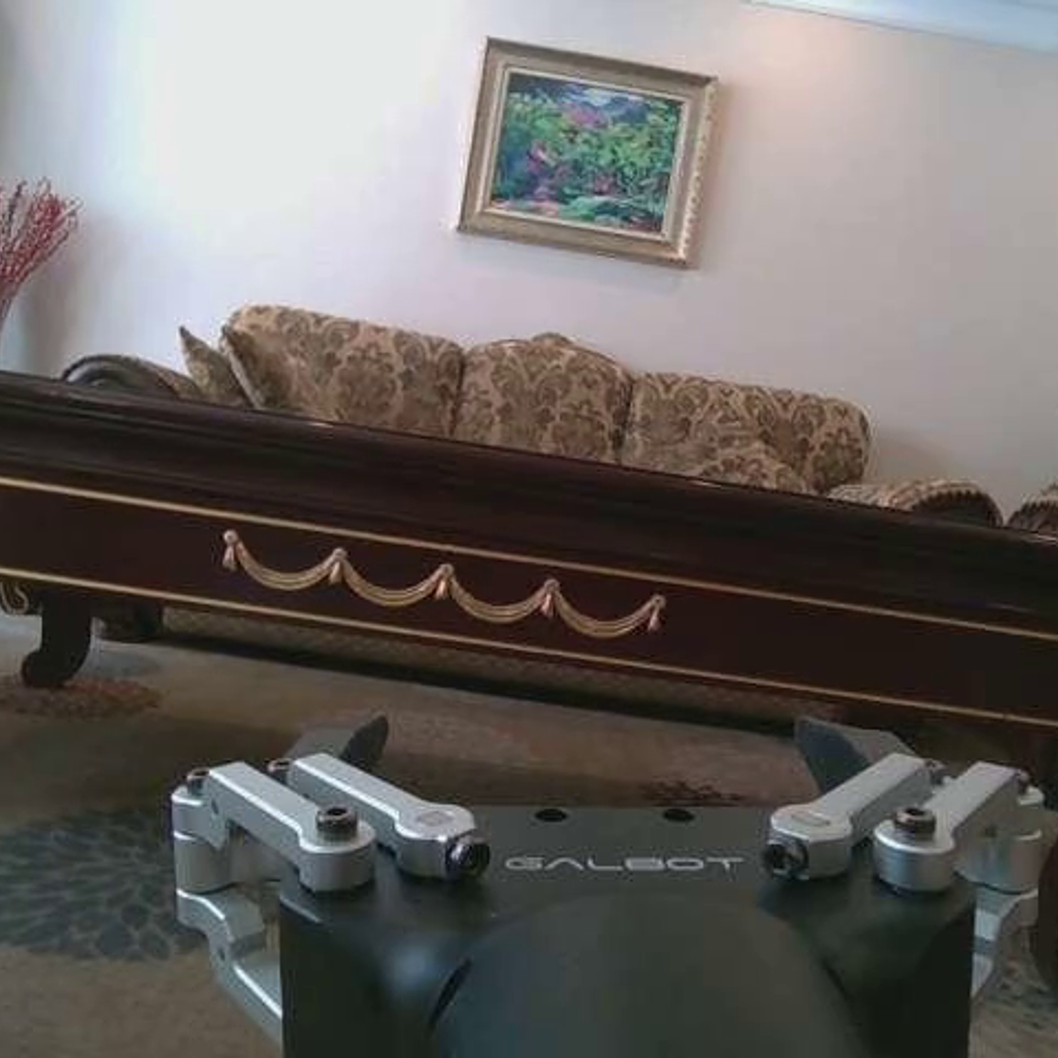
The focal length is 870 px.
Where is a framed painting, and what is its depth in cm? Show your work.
Pixel: (587, 148)
Edge pixels: (471, 134), (704, 172)
Span in pixels = √((704 - 471)² + (172 - 134)²) = 236 px
Real span ≈ 79.8 cm
Distance from the camera = focal length × real span / span in pixels = 870 × 79.8 / 236 = 294.2 cm
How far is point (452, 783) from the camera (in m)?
1.380
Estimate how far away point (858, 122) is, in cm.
294.1
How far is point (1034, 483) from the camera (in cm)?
294.0
